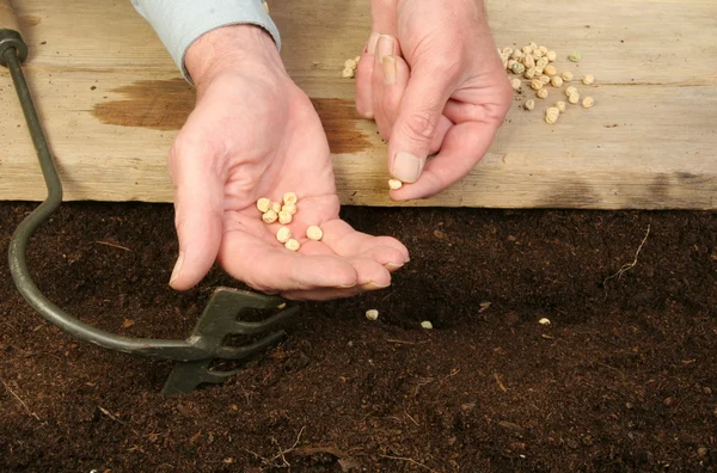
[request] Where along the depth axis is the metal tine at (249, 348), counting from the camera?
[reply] 27.2 in
